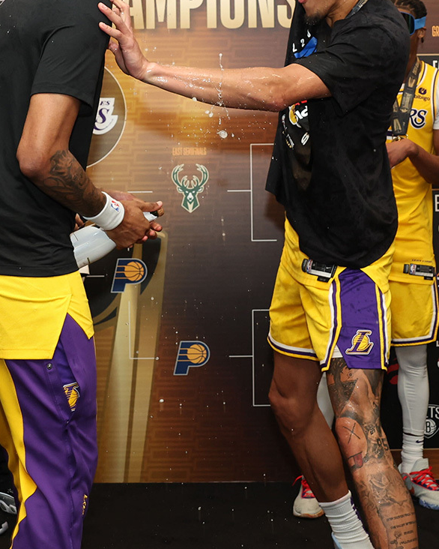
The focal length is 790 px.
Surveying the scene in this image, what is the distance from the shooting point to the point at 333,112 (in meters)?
2.17

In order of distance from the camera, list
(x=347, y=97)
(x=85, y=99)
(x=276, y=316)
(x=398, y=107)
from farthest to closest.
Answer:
(x=398, y=107) → (x=276, y=316) → (x=347, y=97) → (x=85, y=99)

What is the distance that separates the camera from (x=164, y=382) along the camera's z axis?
3.44 metres

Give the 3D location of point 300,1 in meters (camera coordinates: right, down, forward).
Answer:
(0.24, -0.79, 2.28)

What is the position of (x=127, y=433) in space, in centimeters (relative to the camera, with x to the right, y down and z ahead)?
(-40, 69, 347)

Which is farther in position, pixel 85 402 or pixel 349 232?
pixel 349 232

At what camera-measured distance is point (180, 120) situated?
337 centimetres

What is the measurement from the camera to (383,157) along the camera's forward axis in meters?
2.32

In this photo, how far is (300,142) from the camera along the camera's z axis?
7.38 ft

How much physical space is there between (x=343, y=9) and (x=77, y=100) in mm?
911

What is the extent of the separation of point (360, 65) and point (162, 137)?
1.50 metres

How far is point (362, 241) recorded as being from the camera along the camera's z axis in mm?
2240

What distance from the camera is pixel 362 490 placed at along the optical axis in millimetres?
2048

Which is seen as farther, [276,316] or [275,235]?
[275,235]

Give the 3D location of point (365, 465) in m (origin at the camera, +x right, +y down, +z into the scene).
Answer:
(0.37, 0.49, 2.06)

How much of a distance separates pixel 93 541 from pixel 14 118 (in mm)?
1760

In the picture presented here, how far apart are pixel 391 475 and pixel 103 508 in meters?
1.54

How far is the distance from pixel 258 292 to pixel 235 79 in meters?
1.58

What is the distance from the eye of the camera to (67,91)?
1664mm

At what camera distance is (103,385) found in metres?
3.44

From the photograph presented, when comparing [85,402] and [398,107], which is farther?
[398,107]

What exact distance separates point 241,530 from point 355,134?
5.25ft

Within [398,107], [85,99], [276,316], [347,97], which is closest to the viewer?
[85,99]
